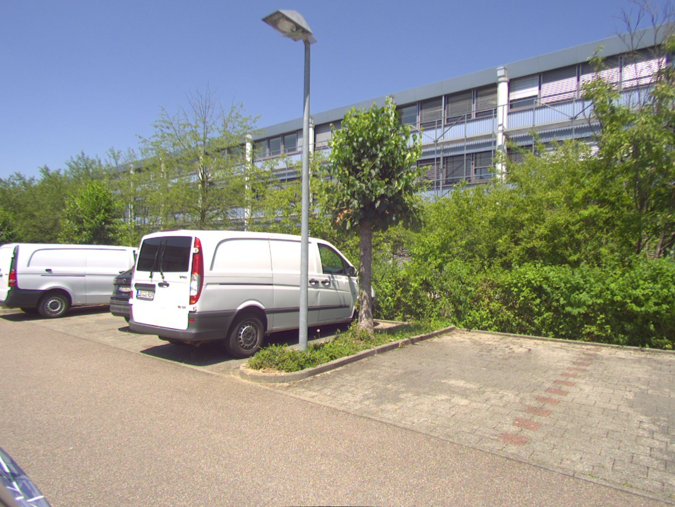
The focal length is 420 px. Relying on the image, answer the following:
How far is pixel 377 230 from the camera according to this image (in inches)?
278

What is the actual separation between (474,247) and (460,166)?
16.0 m

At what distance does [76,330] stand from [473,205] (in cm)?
931

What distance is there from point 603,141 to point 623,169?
72 centimetres

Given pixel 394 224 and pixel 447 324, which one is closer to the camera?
pixel 394 224

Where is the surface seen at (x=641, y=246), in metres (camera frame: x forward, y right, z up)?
(8.24, 5.94, 0.12)

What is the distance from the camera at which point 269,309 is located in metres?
6.62

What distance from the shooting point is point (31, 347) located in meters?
7.22

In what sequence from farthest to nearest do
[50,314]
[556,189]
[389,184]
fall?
[50,314] → [556,189] → [389,184]

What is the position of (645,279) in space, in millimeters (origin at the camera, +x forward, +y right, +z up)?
(6816, 4962, -405)

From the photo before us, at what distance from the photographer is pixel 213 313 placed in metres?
5.74

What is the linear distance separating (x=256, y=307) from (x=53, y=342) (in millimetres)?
4232

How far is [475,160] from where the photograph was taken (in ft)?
67.2

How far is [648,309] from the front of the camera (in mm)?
6695

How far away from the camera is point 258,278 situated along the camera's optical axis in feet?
21.1

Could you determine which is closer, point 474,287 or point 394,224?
point 394,224

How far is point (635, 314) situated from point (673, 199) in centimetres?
297

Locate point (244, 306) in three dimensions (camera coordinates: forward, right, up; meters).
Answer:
(6.15, -1.37, -0.76)

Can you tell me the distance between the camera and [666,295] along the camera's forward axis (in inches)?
261

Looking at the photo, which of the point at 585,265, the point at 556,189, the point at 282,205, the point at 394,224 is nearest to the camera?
the point at 394,224

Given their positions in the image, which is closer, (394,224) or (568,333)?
(394,224)

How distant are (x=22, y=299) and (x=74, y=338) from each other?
3.51 meters

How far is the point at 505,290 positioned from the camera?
8426 mm
